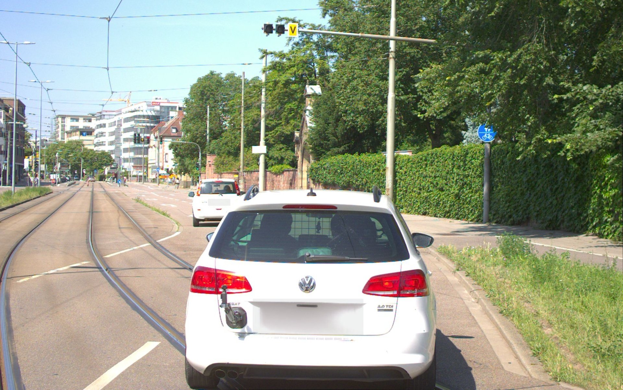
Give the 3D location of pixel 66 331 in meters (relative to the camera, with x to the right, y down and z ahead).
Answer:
(-2.48, 1.42, 11.34)

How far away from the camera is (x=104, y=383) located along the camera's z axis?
850cm

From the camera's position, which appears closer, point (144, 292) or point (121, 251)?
point (144, 292)

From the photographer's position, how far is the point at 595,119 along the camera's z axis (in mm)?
25268

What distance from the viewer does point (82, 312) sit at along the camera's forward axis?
42.3 feet

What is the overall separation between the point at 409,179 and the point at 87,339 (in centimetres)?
3382

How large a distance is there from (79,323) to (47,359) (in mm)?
2421

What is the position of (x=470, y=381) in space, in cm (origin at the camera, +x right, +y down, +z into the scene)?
(128, 150, 885)

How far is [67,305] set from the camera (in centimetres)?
1358

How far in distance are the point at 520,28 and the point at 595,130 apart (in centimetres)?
349

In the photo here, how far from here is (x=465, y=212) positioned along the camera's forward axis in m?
38.5

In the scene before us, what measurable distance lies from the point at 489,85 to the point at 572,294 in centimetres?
1087

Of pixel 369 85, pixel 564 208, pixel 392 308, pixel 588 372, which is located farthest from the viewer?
pixel 369 85

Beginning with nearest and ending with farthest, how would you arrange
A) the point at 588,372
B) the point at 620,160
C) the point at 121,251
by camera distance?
the point at 588,372 < the point at 121,251 < the point at 620,160

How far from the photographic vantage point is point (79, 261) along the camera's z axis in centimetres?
2048

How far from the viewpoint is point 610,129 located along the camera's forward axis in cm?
2473

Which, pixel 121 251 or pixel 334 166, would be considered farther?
pixel 334 166

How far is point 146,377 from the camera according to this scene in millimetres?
8766

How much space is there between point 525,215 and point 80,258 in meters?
15.5

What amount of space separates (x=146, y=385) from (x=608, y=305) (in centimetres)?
617

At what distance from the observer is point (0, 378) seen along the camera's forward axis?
8.67 m

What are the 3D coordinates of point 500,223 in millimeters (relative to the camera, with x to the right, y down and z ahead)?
(5838, 969, 34054)

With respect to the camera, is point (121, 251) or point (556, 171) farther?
point (556, 171)
